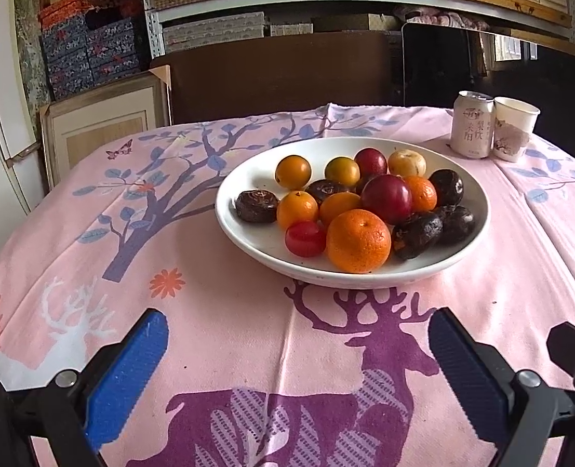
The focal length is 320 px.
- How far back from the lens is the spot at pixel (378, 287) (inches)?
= 7.9
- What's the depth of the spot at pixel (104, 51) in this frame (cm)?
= 102.8
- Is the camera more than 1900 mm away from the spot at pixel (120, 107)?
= no
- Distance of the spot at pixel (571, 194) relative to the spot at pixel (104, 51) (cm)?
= 154.1
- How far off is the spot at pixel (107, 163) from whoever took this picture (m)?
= 0.487
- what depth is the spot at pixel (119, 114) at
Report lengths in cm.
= 104.8
